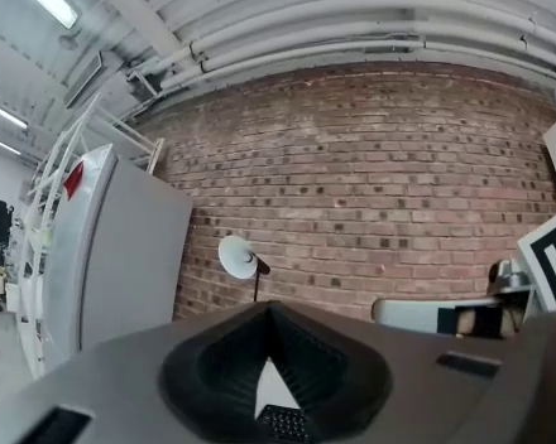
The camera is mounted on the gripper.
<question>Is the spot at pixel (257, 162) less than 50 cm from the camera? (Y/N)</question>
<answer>N</answer>
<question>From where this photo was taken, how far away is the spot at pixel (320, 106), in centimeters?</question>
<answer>100.3 cm</answer>
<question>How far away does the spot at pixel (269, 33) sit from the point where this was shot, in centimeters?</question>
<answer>93.3 cm</answer>
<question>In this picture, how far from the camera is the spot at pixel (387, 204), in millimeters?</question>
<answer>775 mm</answer>
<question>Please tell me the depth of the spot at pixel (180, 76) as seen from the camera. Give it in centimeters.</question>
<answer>115.2 cm</answer>
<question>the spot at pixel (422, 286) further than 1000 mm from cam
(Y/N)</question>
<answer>N</answer>
